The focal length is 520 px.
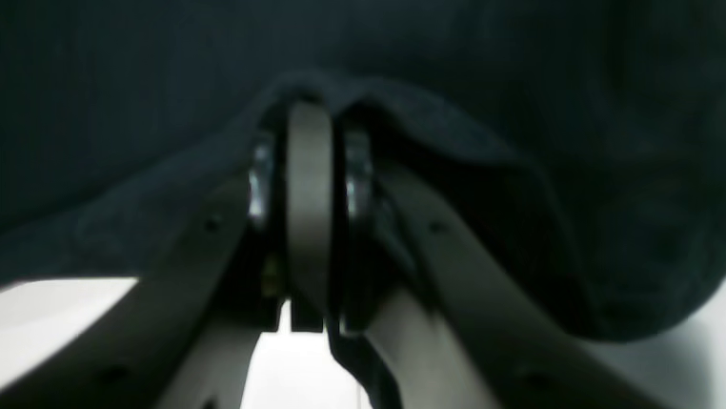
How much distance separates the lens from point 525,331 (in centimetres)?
6.7

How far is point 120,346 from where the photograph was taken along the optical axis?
2.41 inches

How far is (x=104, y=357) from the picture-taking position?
59 mm

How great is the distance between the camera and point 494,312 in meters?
0.069

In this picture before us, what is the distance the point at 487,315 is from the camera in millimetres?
69
